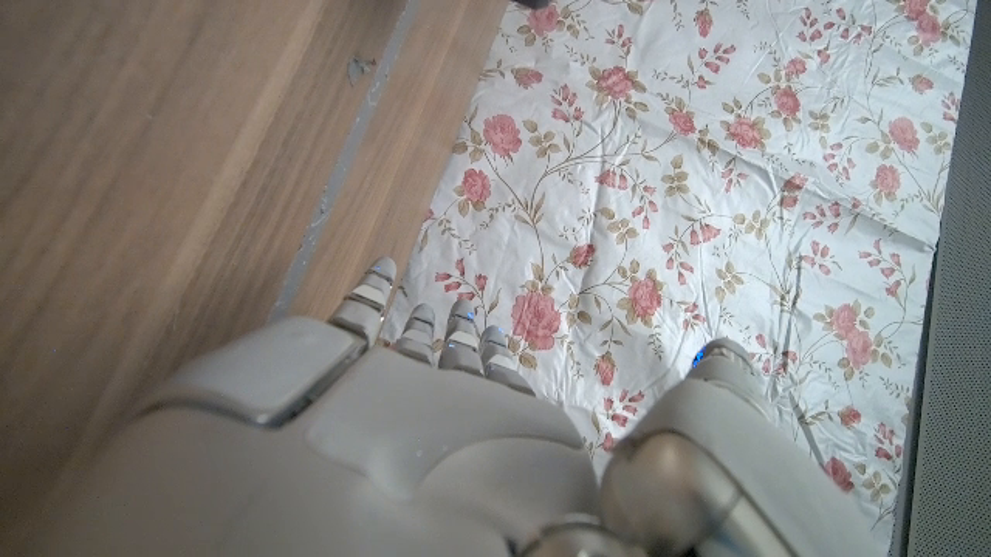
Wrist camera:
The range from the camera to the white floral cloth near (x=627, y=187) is 22.3 inches.
